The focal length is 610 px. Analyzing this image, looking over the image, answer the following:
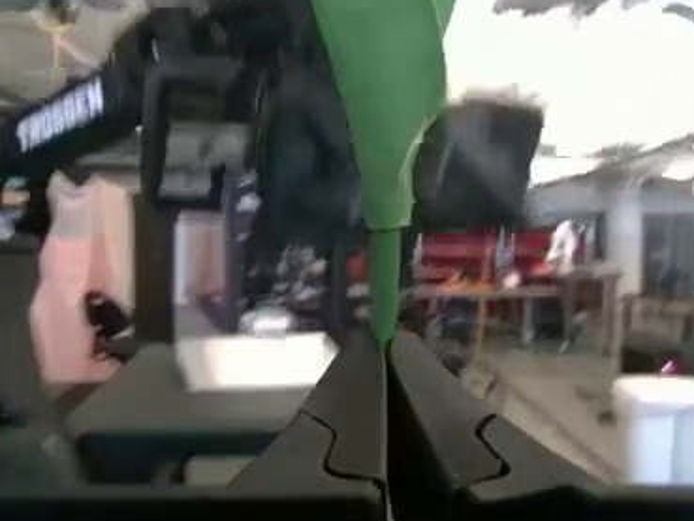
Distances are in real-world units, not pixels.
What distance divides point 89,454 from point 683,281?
178.90 inches

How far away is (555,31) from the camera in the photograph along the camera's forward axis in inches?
170.76

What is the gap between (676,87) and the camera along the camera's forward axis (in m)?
4.273

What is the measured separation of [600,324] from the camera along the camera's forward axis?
4661 mm

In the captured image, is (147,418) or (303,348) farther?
(303,348)

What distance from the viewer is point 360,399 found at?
77mm

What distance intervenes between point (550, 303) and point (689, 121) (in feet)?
5.310

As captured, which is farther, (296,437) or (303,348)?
(303,348)

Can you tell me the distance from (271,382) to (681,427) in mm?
2553

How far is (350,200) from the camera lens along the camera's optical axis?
23.0cm

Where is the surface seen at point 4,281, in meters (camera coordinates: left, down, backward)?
(0.266, 0.016, -0.458)

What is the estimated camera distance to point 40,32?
422.0 centimetres

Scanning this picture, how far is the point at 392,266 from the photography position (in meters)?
0.105

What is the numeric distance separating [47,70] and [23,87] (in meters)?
0.220

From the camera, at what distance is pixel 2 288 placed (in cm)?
45.7

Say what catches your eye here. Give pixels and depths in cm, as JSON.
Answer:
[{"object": "broad green leaf", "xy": [384, 47], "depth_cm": 9.6}]

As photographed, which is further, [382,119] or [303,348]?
[303,348]

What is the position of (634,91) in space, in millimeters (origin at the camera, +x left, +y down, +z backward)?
(-2021, -1191, -4312)
